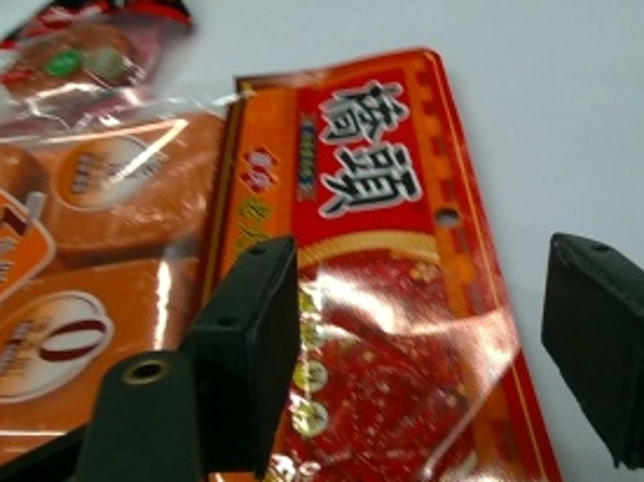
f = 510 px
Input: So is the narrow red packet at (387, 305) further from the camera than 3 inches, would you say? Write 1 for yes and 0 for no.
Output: 1
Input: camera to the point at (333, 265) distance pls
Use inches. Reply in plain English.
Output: 6.1 inches.
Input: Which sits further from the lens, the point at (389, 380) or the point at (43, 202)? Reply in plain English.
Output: The point at (43, 202), by depth.
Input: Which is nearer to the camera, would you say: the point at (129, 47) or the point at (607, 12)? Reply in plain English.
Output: The point at (607, 12) is nearer.
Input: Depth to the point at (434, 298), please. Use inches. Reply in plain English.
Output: Looks like 5.6 inches.
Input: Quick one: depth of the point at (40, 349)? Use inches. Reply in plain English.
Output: About 5.8 inches.
